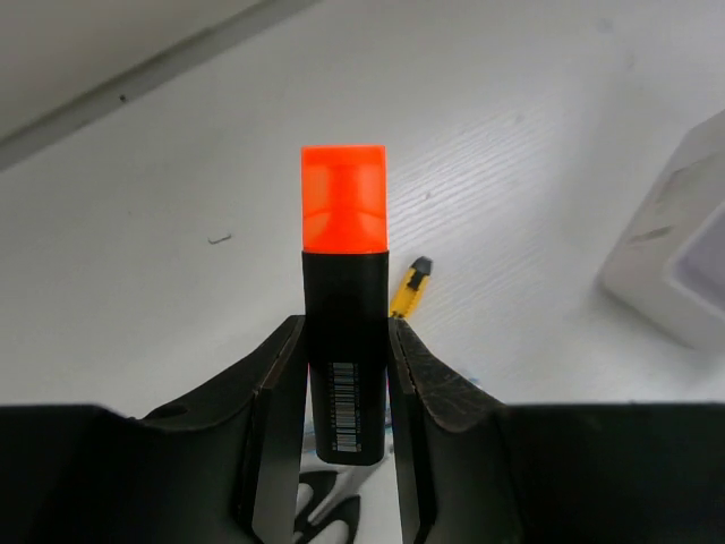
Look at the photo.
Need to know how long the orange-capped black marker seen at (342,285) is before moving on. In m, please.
Roughly 0.10 m at its longest.
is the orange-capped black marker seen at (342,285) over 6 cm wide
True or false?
false
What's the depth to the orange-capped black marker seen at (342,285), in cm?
13 cm from the camera.
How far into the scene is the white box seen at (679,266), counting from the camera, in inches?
About 10 in.
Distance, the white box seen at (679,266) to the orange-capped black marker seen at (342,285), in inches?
Close to 8 in.
